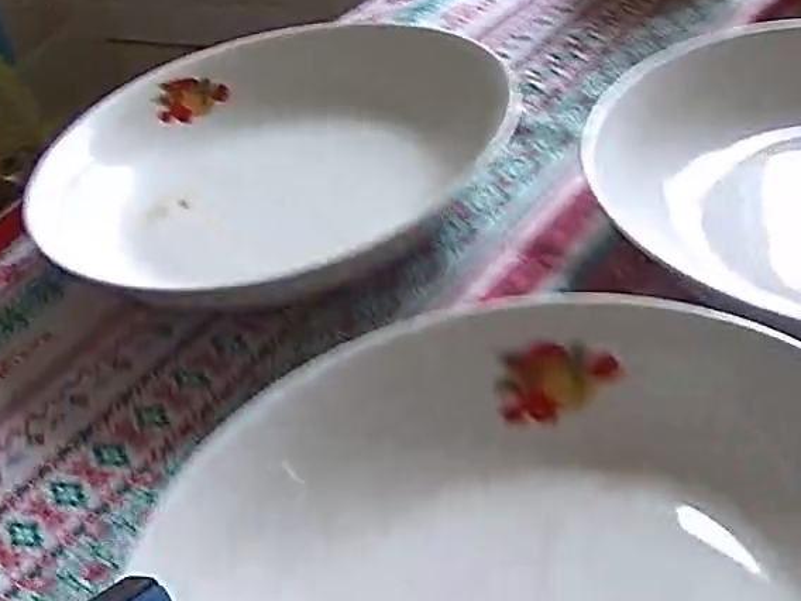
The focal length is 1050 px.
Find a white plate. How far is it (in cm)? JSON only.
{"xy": [258, 170], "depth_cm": 39.6}
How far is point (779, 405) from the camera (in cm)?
24.4
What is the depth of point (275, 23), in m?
1.58
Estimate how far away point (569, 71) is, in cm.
44.3
